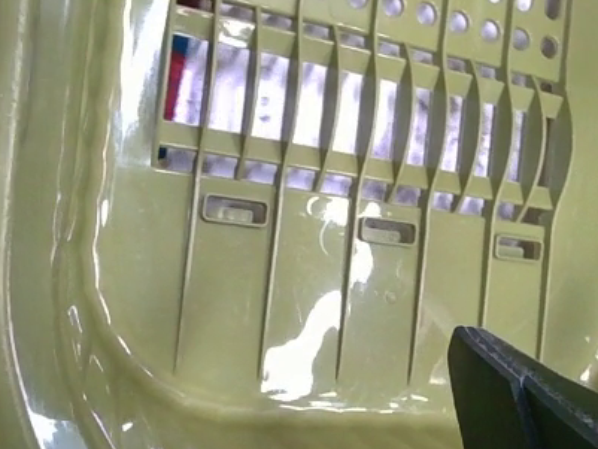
the spot at pixel <361, 185> depth: 0.270 m
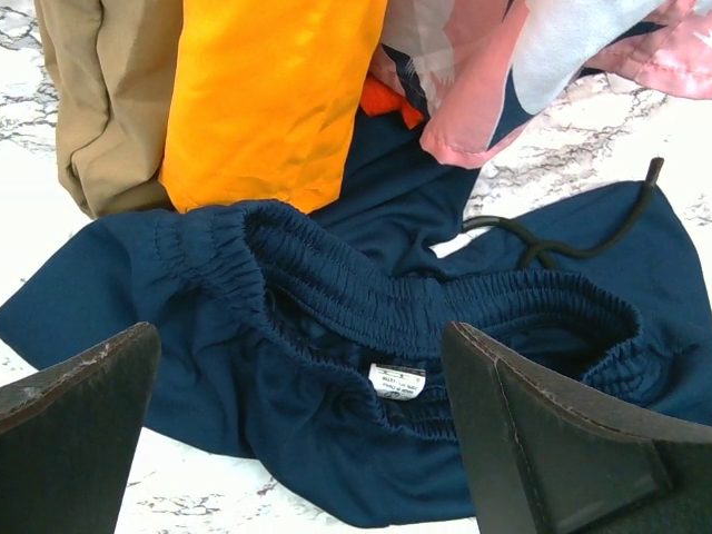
the spot at pixel <526, 118> depth: 0.193 m
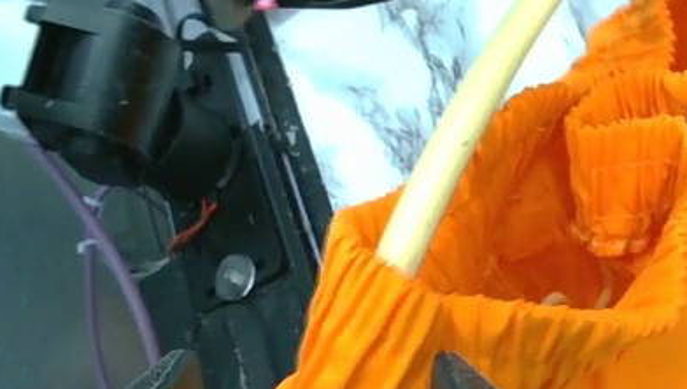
the spot at pixel <630, 225> depth: 0.220 m
